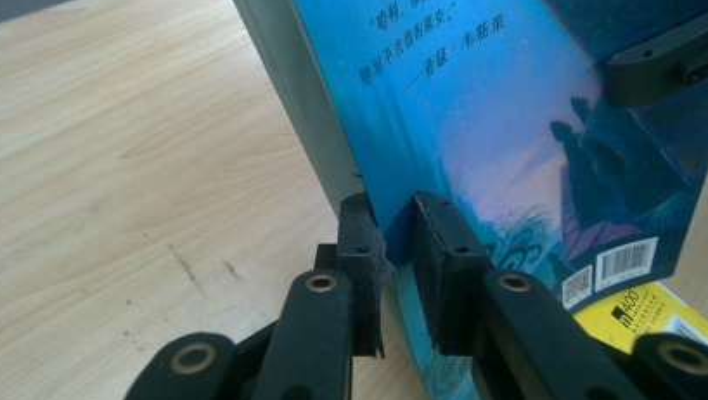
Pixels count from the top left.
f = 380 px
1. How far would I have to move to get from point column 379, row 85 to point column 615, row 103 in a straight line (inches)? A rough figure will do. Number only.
4
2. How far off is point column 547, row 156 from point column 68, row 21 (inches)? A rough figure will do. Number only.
16
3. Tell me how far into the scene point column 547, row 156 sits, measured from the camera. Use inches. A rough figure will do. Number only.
6
